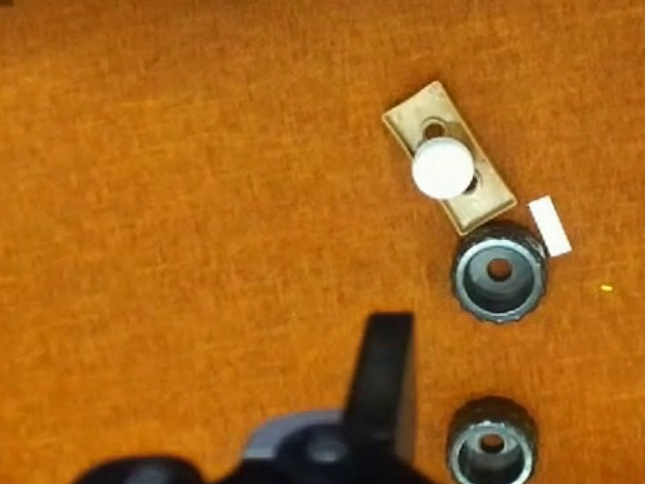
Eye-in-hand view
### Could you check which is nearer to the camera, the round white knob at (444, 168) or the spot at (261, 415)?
The round white knob at (444, 168)

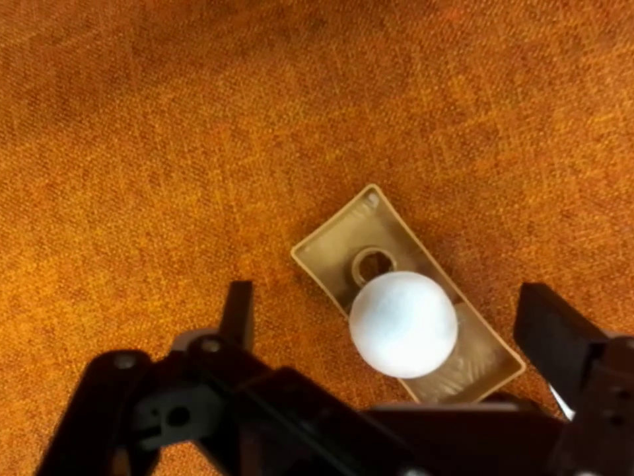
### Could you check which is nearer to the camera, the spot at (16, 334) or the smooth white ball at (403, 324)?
The smooth white ball at (403, 324)

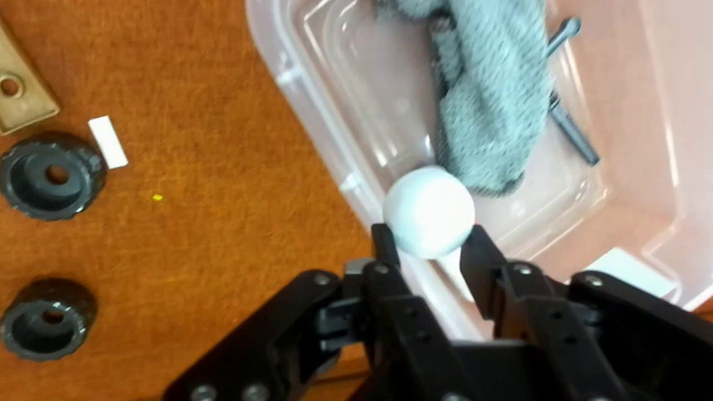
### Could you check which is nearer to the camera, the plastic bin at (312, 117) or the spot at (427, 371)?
The spot at (427, 371)

